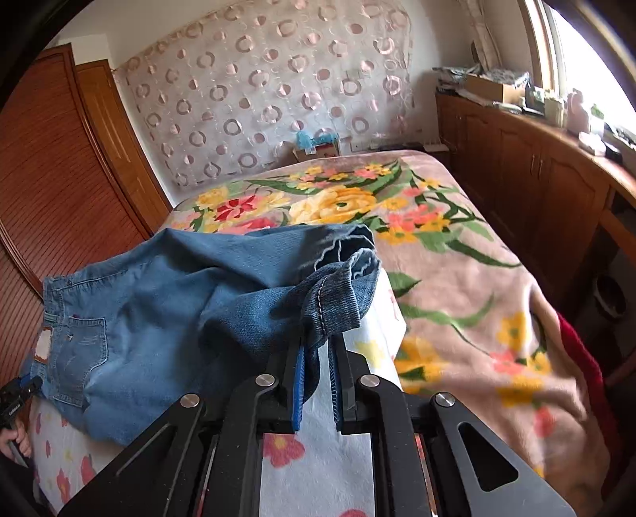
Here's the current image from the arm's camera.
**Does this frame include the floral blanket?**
Yep

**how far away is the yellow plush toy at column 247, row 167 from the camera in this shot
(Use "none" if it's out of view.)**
none

